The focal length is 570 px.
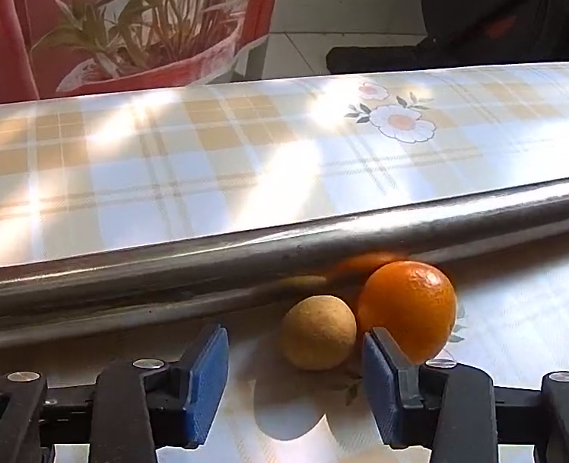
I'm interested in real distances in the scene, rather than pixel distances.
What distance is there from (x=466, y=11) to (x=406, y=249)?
3.493 ft

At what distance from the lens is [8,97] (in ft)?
1.772

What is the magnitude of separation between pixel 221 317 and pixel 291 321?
2.9 cm

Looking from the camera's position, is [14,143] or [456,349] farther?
[14,143]

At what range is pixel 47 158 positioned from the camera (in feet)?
0.794

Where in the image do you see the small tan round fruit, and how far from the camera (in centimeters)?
(319,333), 17.7 centimeters

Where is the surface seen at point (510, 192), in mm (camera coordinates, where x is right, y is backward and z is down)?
(98, -233, -16)

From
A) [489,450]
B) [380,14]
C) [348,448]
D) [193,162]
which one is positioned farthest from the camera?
[380,14]

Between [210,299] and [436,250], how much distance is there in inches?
3.48

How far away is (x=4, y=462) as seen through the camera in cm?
6.7

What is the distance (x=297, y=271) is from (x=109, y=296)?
0.062 m

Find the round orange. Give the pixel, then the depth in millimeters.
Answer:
[408, 311], 181 millimeters

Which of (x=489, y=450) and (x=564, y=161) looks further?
(x=564, y=161)

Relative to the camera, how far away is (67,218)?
219mm

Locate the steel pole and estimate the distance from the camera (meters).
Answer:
(151, 279), 0.175 meters

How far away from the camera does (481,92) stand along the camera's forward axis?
1.164 ft

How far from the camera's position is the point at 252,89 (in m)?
0.315

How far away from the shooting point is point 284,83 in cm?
32.4

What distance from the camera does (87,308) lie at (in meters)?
0.169

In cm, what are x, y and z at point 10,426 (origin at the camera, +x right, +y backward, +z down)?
(-4.2, -7.6, 3.0)
